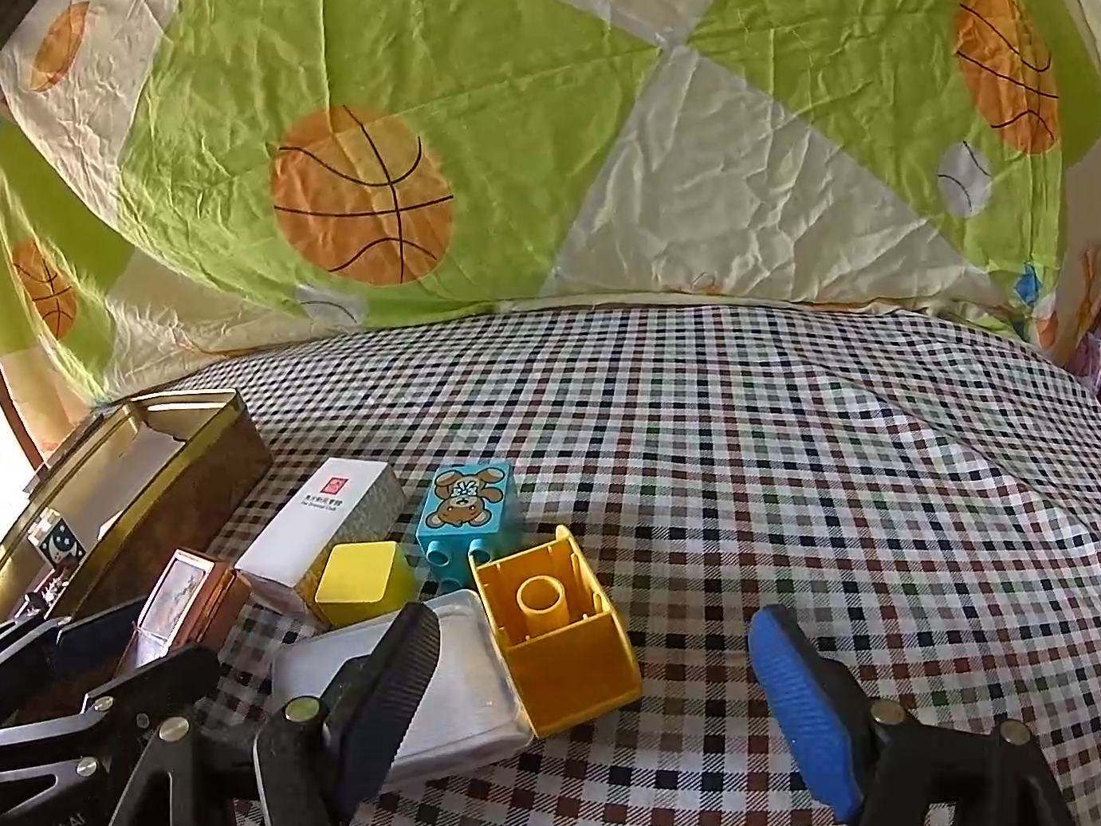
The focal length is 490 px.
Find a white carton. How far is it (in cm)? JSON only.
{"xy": [354, 500], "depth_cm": 18.9}
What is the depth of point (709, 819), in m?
0.111
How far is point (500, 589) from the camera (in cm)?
13.6
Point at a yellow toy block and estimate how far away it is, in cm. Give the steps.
Pixel: (557, 629)
Edges: (502, 652), (613, 607)
Size in the image = √((613 - 502)² + (652 - 607)²) = 120 px
Actual size ≈ 3.1 cm
Depth = focal length · actual size / size in the image = 490 · 3.1 / 120 = 12.7 cm
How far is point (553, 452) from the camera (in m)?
0.244
